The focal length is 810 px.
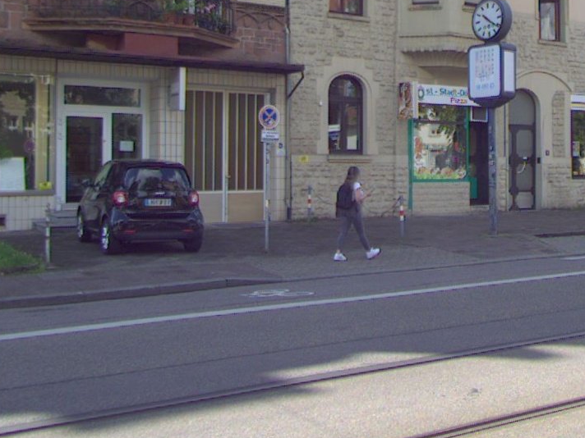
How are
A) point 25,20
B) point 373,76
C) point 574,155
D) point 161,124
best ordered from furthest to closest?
point 574,155 → point 373,76 → point 161,124 → point 25,20

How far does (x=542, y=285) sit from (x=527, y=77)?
50.6 feet

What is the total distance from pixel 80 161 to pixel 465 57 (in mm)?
11282

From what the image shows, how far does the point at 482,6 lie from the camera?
17612mm

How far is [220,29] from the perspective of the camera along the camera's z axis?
1875 cm

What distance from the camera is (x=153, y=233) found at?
13876 mm

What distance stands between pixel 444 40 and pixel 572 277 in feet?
37.5

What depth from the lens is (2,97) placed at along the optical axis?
22.0 m

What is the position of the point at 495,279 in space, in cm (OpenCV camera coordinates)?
(272, 78, 1069)

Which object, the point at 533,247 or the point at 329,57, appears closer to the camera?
the point at 533,247

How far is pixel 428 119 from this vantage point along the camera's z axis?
26039 millimetres

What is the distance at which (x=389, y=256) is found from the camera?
45.8 feet

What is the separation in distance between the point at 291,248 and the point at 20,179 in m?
6.37

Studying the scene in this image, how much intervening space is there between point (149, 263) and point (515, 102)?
51.0 feet

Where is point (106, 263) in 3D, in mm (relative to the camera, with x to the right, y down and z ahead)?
(-2658, 607, 12104)

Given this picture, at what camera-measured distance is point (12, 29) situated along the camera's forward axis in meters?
16.8

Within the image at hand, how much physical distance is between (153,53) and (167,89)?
1.10 meters

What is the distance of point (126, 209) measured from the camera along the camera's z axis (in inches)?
543

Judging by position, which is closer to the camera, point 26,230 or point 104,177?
point 104,177

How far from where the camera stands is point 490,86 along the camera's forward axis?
17.4 meters

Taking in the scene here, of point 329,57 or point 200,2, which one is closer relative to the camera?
point 200,2

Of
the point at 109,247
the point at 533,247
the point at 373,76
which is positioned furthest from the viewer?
the point at 373,76

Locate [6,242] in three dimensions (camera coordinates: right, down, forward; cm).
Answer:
(-437, 33, 1302)
